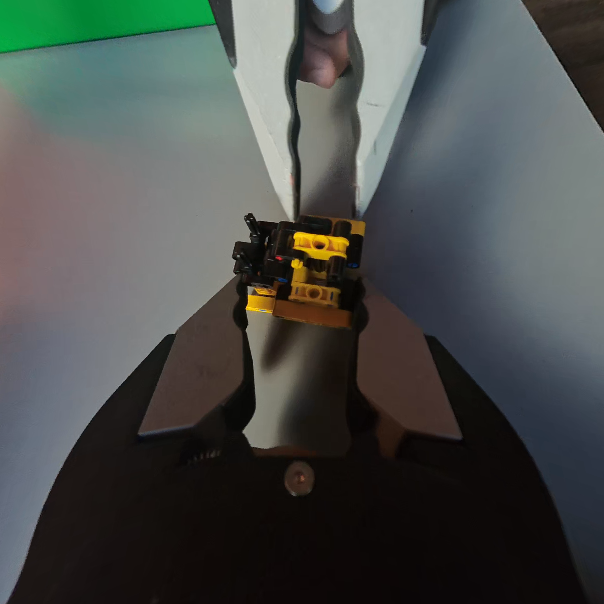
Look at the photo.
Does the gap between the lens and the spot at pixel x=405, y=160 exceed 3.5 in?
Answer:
Yes.
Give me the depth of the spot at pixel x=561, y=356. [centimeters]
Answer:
Approximately 14 cm.
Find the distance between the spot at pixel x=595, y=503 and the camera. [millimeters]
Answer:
Approximately 118 mm.
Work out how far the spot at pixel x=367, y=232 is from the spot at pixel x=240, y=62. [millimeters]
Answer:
Approximately 104 mm.
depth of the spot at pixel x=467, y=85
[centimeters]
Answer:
Approximately 19 cm.
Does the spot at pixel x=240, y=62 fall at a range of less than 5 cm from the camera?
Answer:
No.
